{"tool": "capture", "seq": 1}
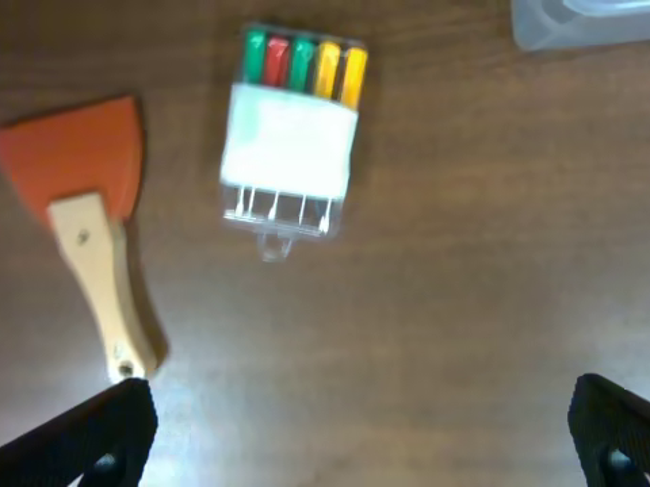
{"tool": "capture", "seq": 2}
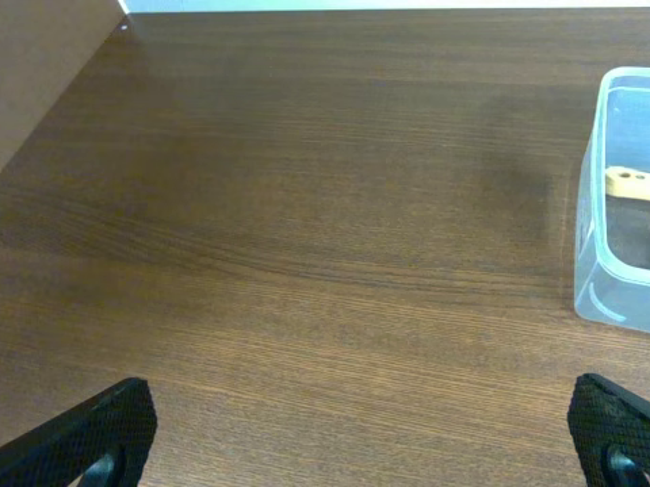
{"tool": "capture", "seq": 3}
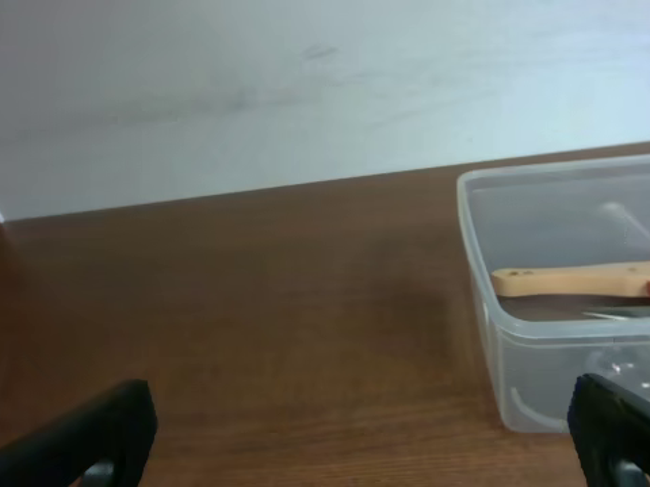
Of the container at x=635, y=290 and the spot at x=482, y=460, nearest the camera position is the spot at x=482, y=460.
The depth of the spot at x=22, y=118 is 63 cm.
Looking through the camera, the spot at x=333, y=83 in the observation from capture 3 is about 57 cm away.
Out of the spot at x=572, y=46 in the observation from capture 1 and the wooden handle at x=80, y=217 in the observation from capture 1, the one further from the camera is the wooden handle at x=80, y=217 in the observation from capture 1.
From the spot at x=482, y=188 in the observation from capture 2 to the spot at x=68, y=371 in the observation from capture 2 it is 40 cm.
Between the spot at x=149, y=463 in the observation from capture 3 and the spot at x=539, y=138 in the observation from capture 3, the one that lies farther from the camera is the spot at x=539, y=138 in the observation from capture 3.
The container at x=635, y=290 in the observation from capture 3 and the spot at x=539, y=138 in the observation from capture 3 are 34 cm apart.
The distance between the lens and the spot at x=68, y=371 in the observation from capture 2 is 39 cm.
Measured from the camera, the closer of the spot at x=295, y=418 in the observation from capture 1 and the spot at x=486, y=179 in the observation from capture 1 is the spot at x=486, y=179 in the observation from capture 1.
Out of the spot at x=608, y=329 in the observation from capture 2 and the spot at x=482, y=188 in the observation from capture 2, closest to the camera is the spot at x=608, y=329 in the observation from capture 2.
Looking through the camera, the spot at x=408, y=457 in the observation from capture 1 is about 29 cm away.
